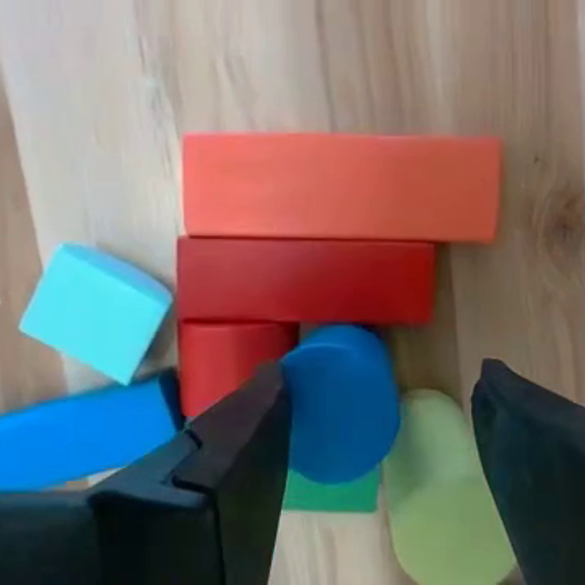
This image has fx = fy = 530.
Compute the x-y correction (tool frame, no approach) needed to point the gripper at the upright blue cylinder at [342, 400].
Left 0.3 inches; down 0.1 inches

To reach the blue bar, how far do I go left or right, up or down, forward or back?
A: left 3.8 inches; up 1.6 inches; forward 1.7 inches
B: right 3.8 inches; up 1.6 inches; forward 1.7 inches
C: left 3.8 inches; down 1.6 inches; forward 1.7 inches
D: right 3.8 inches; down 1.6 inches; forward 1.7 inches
C

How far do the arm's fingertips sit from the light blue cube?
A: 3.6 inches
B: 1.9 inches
A

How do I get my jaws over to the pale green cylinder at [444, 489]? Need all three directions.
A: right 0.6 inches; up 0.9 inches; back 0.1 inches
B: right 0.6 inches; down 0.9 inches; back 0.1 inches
B

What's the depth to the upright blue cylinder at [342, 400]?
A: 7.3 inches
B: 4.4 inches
B

